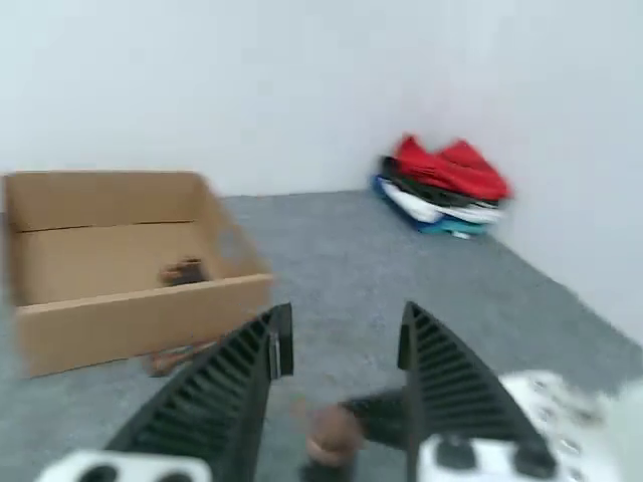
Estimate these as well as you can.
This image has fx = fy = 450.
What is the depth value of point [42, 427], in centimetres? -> About 30.4 centimetres.
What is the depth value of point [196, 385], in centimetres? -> About 9.7 centimetres.
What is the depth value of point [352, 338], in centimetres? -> About 46.2 centimetres.
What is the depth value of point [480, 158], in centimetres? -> About 78.2 centimetres.
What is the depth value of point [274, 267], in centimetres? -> About 52.3 centimetres.
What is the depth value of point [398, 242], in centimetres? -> About 66.1 centimetres.
